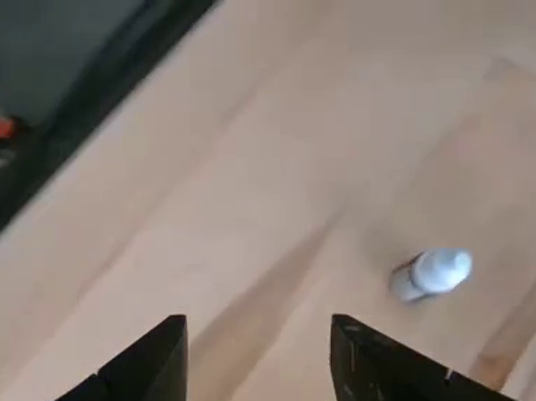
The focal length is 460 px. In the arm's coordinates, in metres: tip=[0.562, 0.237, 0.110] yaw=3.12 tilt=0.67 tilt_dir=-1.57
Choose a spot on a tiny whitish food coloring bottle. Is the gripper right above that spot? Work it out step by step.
Tiny whitish food coloring bottle: pixel (435, 272)
Going straight down, the gripper lands at: (245, 362)
Error right in the image: about 0.073 m
Error up in the image: about 0.032 m
Image right, in the arm's axes = (cos(yaw), sin(yaw)) = (cos(3.12), sin(3.12)) = (-1.000, 0.022)
Image up, in the arm's axes = (-sin(yaw), cos(yaw)) = (-0.022, -1.000)
Move = error right * image right + error up * image up = 0.073 * (-1.000, 0.022) + 0.032 * (-0.022, -1.000) = (-0.074, -0.030) m
Goal = tip + move = (0.562, 0.237) + (-0.074, -0.030) = (0.488, 0.207) m
Length of the move = sqrt((-0.074)^2 + (-0.030)^2) = 0.080 m
Lined up (within 0.02 m)? 0.080 >= 0.02, so no
